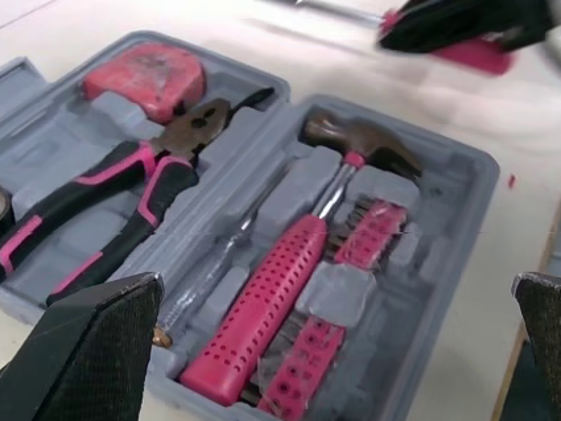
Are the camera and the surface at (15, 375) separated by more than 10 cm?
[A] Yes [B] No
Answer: B
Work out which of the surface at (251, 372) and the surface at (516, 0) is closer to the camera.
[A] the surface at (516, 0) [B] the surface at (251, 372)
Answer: B
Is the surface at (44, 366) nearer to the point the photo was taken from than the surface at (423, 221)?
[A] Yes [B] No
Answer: A
